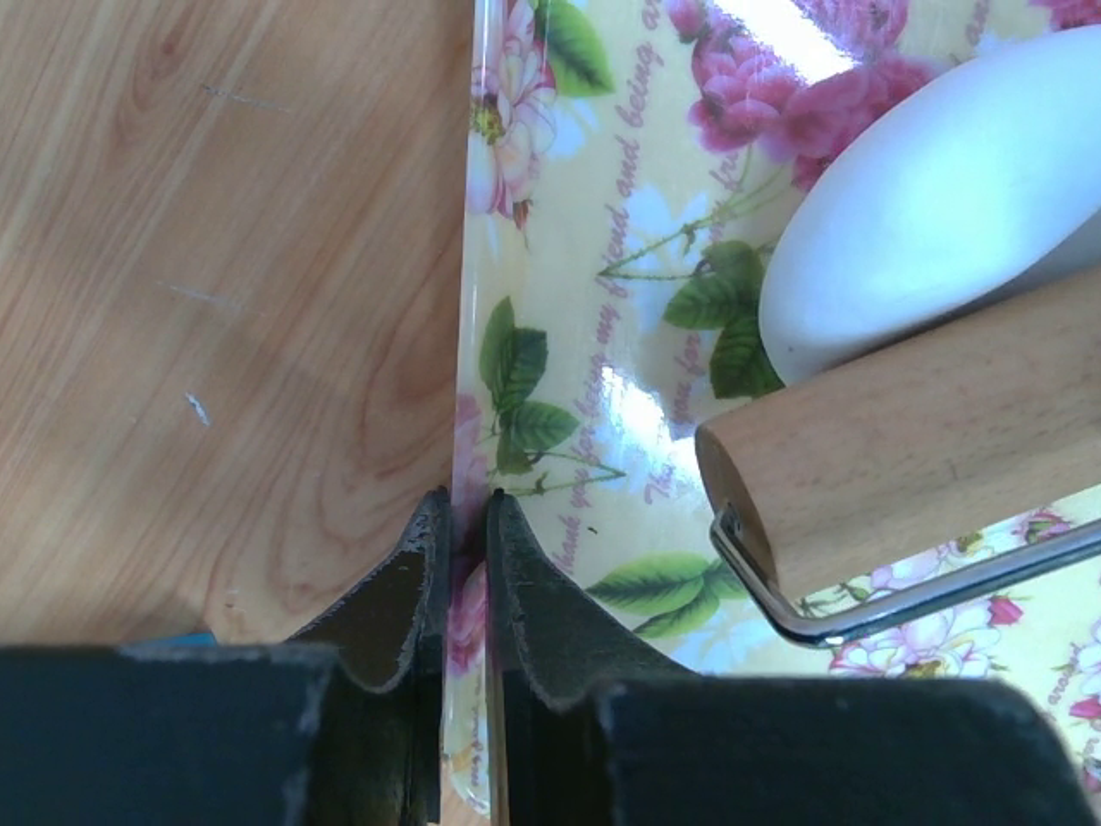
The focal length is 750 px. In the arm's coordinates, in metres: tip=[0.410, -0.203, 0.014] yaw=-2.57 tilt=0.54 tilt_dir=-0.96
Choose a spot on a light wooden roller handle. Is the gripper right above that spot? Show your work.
Light wooden roller handle: pixel (1019, 405)
Where the gripper would land: (471, 501)
Error right in the image ≈ 0.075 m
Error up in the image ≈ 0.037 m
Image right, in the arm's axes = (cos(yaw), sin(yaw)) = (cos(-2.57), sin(-2.57)) = (-0.841, -0.541)
Image up, in the arm's axes = (-sin(yaw), cos(yaw)) = (0.541, -0.841)
Move = error right · image right + error up · image up = 0.075 · (-0.841, -0.541) + 0.037 · (0.541, -0.841) = (-0.043, -0.072) m
New position = tip + move = (0.410, -0.203) + (-0.043, -0.072) = (0.367, -0.275) m
Length of the move = √((-0.043)² + (-0.072)²) = 0.084 m
Lined up (within 0.02 m)? 0.084 ≥ 0.02, so no
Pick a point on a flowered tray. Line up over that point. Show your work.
Flowered tray: pixel (670, 112)
Where the gripper would land: (471, 501)
Error right in the image ≈ 0.032 m
Error up in the image ≈ 0.075 m
Image right, in the arm's axes = (cos(yaw), sin(yaw)) = (cos(-2.57), sin(-2.57)) = (-0.841, -0.541)
Image up, in the arm's axes = (-sin(yaw), cos(yaw)) = (0.541, -0.841)
Move = error right · image right + error up · image up = 0.032 · (-0.841, -0.541) + 0.075 · (0.541, -0.841) = (0.014, -0.080) m
New position = tip + move = (0.410, -0.203) + (0.014, -0.080) = (0.424, -0.283) m
Length of the move = √(0.014² + (-0.080)²) = 0.081 m
Lined up before the move (within 0.02 m)? 0.081 ≥ 0.02, so no
